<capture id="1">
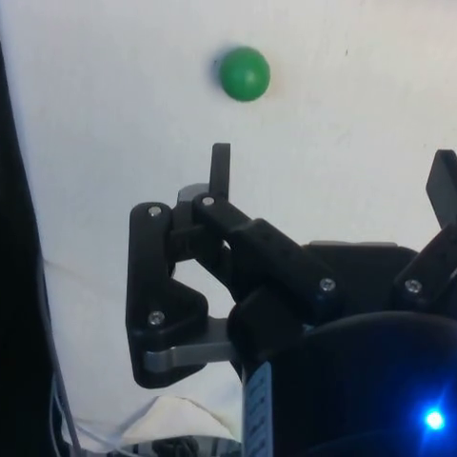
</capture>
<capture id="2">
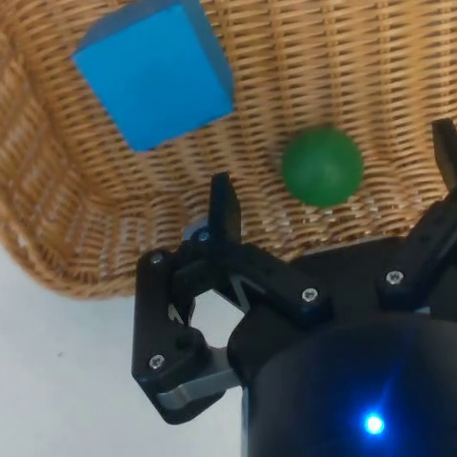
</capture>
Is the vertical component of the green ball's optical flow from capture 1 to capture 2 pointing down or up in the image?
down

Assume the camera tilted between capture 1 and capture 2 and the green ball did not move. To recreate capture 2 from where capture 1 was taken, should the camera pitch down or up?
up

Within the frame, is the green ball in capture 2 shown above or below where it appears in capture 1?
below

